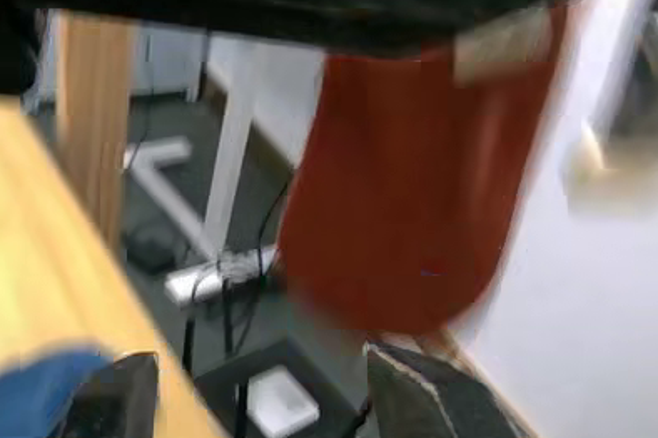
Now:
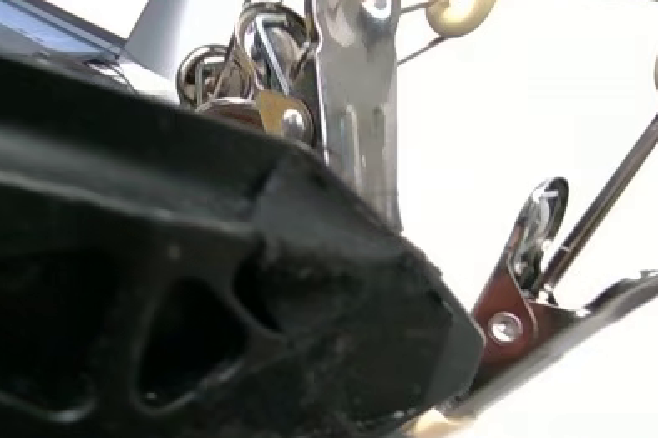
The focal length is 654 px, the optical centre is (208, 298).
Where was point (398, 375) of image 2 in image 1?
on the gripper
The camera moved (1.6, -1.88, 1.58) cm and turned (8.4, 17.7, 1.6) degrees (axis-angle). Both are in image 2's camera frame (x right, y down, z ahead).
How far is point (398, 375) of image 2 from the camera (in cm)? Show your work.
Same point in image 1: it moves with the camera, so can't triangulate
Estimated depth ≈ 6.2 cm
